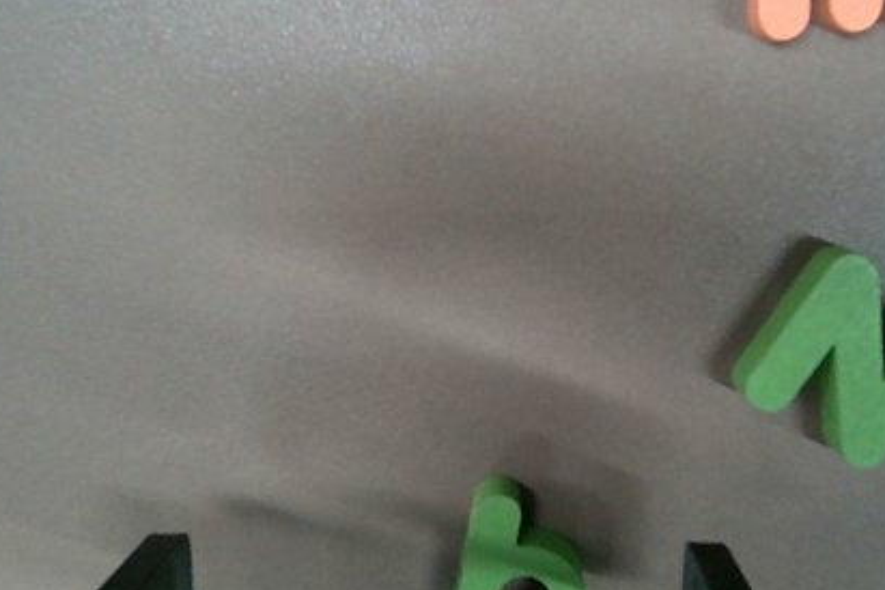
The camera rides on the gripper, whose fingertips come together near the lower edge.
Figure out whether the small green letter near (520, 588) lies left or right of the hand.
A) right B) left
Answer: A
